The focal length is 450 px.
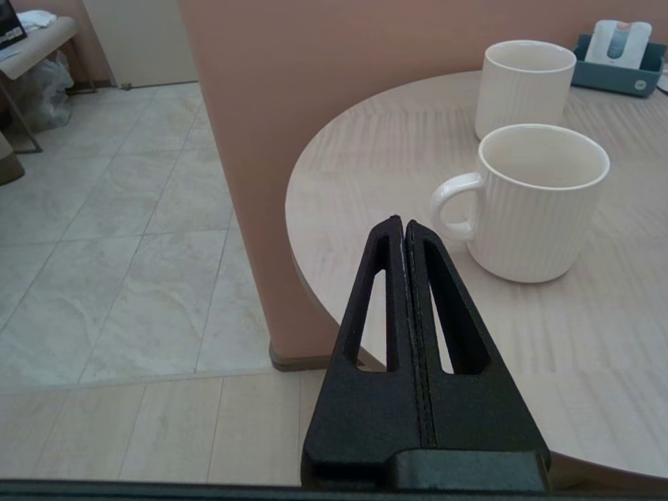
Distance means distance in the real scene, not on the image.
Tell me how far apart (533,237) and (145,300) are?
3.784 feet

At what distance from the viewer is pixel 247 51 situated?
61.7cm

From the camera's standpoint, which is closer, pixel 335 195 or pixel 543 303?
pixel 543 303

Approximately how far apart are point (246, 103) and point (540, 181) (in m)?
0.457

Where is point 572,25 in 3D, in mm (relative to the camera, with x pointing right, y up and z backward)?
(332, 315, -610)

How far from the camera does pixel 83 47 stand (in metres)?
2.257

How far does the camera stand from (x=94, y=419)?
3.385ft

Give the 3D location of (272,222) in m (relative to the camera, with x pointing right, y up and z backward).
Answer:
(-0.112, 0.051, -0.826)

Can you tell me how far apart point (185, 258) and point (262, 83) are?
2.720 ft

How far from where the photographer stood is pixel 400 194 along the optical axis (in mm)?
438

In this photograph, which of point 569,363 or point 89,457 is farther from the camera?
point 89,457

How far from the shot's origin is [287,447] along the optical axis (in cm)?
96.3

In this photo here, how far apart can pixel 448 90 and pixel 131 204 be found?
1.261 meters

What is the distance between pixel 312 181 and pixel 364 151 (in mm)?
79

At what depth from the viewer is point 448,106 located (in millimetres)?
566

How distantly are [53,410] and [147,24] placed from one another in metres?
1.885

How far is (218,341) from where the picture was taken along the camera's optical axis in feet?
3.784

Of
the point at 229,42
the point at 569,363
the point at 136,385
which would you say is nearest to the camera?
the point at 569,363

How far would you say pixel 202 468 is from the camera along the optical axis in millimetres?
941

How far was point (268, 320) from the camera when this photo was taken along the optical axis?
3.285 feet

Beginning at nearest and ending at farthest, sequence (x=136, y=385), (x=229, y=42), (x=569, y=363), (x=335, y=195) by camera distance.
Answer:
(x=569, y=363) → (x=335, y=195) → (x=229, y=42) → (x=136, y=385)

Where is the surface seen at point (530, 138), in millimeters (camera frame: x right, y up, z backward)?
(153, 88, -345)

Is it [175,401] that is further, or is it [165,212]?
[165,212]
